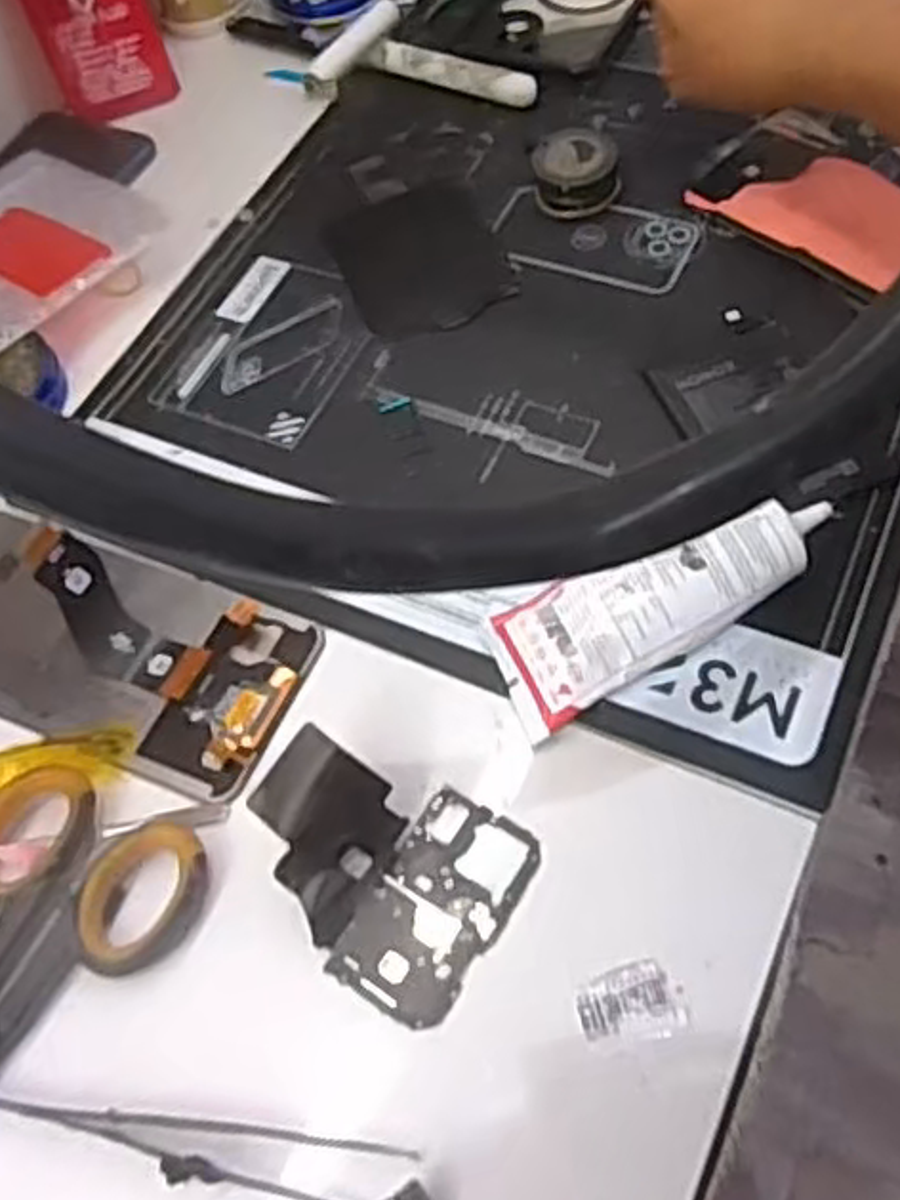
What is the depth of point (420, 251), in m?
0.540
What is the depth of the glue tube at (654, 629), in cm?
40.8
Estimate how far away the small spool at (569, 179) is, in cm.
54.9
